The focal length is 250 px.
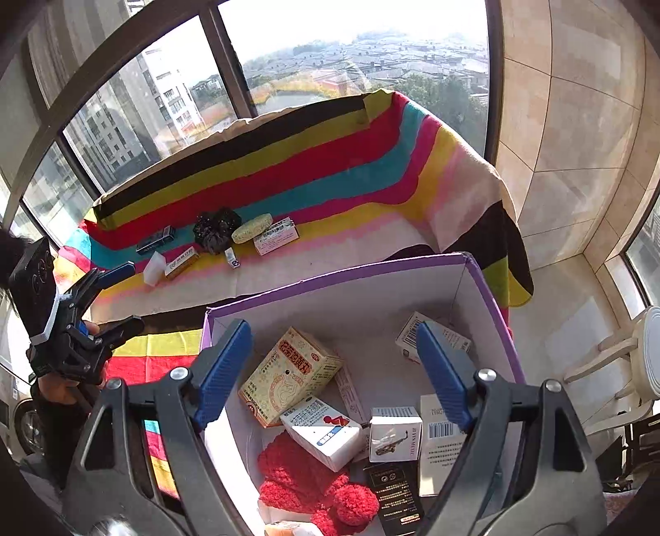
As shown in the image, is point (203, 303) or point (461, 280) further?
point (203, 303)

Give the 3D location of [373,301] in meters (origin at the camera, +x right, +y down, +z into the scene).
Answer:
(0.042, 0.026, 0.230)

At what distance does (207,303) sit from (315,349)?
0.243 metres

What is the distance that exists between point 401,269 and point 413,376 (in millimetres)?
128

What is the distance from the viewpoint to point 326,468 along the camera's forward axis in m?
0.195

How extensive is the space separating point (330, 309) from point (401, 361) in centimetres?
10.4

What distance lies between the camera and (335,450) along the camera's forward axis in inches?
6.64

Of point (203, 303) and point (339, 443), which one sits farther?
point (203, 303)

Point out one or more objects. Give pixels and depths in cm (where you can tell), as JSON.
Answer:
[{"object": "white wedge", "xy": [154, 270], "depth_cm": 42.3}, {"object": "white chair", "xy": [631, 351]}, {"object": "small white box", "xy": [395, 439]}]

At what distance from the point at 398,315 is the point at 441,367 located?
174 millimetres

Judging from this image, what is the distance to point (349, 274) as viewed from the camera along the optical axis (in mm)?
205

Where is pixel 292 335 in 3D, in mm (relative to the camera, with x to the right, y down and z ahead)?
(-34, 61, 238)

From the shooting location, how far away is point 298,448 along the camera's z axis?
215 millimetres

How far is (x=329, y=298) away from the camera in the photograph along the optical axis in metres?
0.223

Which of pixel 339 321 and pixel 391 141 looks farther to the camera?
pixel 391 141

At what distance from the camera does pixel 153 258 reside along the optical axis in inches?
16.83

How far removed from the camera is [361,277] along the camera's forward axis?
20.6cm

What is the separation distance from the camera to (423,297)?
0.747 feet
